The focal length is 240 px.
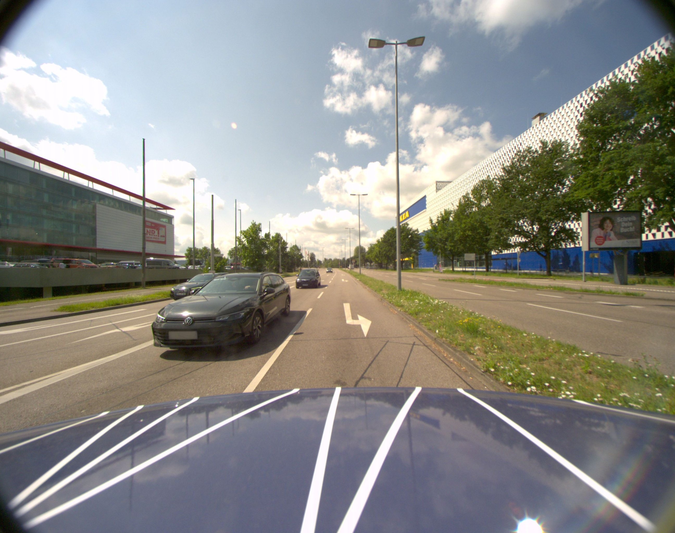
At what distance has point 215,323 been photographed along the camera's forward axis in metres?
4.08

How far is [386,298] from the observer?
34.3ft

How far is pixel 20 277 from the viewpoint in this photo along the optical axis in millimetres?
15476

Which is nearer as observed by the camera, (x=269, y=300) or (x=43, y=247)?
(x=269, y=300)

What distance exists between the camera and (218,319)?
13.7 ft

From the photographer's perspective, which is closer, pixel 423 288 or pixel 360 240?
pixel 423 288

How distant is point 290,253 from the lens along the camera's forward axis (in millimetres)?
73027

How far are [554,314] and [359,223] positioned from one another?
28.7 metres

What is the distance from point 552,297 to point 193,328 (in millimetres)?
16862

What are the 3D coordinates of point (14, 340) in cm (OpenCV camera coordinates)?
(-855, 189, 625)

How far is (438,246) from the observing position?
171ft

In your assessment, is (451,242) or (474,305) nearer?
(474,305)

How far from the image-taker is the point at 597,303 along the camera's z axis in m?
10.8

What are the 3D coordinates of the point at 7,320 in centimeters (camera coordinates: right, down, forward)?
(-1159, 178, 829)

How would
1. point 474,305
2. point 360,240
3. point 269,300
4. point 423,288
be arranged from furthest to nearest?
point 360,240, point 423,288, point 474,305, point 269,300

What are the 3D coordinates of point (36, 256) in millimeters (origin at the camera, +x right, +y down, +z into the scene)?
(-68575, -2844, 53716)

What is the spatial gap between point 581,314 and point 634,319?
1.15m

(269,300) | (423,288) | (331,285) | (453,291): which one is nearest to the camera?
(269,300)

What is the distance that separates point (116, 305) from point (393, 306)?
1238cm

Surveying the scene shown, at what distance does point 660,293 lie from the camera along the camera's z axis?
13431mm

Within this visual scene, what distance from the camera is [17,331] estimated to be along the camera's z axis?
730 cm

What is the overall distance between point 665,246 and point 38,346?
5224cm

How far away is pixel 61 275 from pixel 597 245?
126 feet
